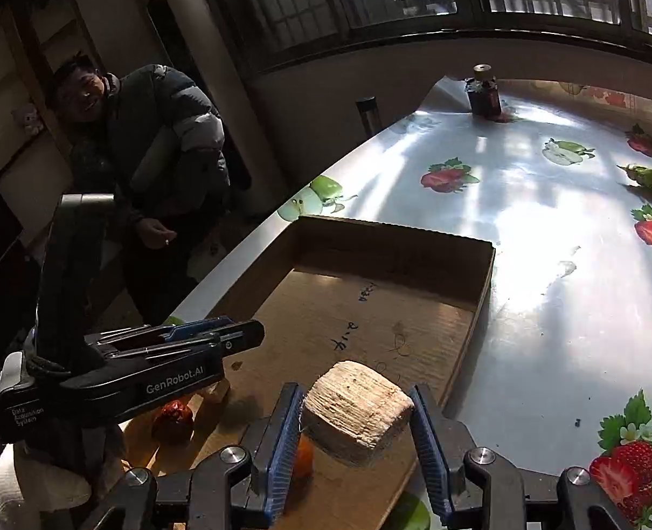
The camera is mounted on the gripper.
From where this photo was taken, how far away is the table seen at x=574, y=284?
0.204 meters
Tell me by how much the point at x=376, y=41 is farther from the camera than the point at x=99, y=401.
1.026 meters
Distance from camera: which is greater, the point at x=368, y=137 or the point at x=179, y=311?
The point at x=368, y=137
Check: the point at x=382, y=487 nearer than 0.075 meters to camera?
No
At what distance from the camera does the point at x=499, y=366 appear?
0.185 meters
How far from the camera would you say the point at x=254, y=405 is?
0.223 meters
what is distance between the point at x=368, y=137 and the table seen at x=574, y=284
1.024 meters
